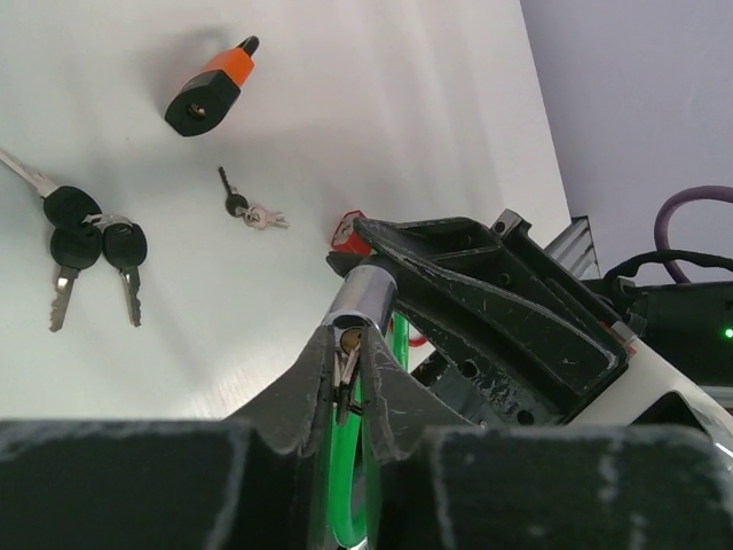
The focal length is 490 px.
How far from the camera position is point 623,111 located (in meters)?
0.70

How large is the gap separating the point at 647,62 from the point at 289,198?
57.9cm

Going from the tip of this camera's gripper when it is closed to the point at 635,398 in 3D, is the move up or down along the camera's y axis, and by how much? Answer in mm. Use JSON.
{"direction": "down", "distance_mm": 34}

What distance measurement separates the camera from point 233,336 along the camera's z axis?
0.30 m

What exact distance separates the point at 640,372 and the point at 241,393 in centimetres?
21.5

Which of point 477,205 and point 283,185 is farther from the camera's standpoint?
point 477,205

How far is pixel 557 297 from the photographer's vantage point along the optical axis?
0.22 meters

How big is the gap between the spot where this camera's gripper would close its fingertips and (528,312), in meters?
0.10

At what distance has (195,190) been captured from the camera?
0.941ft

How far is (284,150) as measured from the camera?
34.0cm

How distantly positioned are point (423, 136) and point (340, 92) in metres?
0.11

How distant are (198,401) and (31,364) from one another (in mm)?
87

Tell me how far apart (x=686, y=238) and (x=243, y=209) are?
0.68m

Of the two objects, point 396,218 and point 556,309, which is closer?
point 556,309

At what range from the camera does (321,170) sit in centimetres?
36.5

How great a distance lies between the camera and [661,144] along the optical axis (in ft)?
2.25

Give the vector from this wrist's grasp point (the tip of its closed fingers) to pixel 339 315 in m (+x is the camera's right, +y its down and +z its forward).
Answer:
(-0.002, -0.006, 0.002)

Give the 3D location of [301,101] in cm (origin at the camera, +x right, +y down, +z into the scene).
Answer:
(-4.7, -12.6, 35.6)

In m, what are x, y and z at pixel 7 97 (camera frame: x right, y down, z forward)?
(-0.164, -0.081, 0.219)

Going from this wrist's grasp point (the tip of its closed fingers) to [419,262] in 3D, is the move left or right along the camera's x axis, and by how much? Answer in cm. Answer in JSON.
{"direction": "right", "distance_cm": 2.8}

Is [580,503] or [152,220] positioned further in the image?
[152,220]

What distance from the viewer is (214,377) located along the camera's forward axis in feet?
0.94

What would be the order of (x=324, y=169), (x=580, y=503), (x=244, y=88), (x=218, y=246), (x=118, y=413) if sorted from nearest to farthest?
(x=580, y=503), (x=118, y=413), (x=218, y=246), (x=244, y=88), (x=324, y=169)

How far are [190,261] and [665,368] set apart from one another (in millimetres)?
244

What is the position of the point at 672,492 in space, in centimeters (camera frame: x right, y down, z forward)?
(2.0, 1.4, 3.2)

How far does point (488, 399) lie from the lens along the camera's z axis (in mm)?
225

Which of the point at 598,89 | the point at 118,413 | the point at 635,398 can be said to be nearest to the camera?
the point at 635,398
